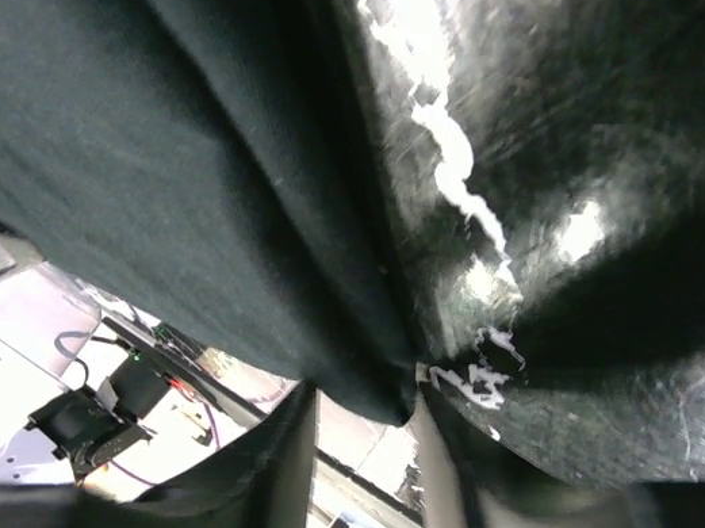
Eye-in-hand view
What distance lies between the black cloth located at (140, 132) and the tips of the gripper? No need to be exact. about 86 millimeters
